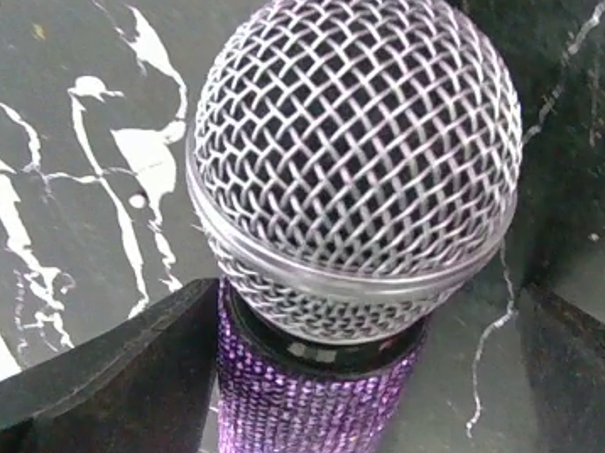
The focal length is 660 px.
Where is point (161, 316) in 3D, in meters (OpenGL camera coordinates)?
(-0.025, -0.016, -0.121)

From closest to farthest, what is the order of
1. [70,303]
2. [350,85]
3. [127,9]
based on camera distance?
[350,85] < [127,9] < [70,303]

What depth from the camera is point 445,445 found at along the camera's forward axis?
19.5 cm

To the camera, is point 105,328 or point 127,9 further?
point 105,328

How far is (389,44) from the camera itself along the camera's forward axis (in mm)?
89

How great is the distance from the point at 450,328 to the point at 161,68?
9.0 cm

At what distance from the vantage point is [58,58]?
0.475 ft

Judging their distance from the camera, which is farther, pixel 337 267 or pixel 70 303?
pixel 70 303

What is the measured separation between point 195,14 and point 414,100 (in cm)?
5.7

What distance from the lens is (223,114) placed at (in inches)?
3.79

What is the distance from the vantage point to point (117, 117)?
15.0cm

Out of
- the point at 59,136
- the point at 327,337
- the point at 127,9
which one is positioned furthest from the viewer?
the point at 59,136

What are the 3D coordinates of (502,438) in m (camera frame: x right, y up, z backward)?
(0.057, -0.061, -0.185)

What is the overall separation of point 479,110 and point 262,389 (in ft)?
0.22

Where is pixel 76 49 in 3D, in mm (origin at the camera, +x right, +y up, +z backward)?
(-46, 36, -142)

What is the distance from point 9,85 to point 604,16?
0.411 feet

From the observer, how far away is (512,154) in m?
0.10

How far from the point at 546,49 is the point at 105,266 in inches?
5.14

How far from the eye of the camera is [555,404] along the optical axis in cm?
11.8

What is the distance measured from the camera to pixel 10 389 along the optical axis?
90mm

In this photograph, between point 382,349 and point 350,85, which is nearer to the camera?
point 350,85

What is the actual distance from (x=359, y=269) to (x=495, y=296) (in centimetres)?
6.6

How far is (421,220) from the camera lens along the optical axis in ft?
0.30
